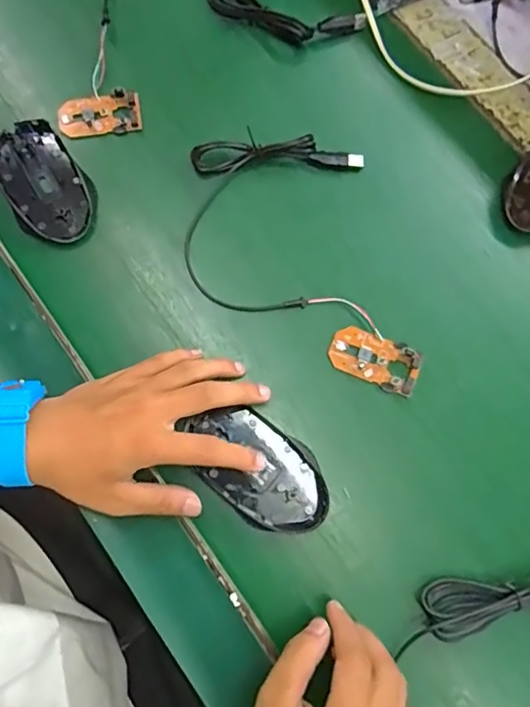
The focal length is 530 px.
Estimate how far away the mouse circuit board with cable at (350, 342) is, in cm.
42.1
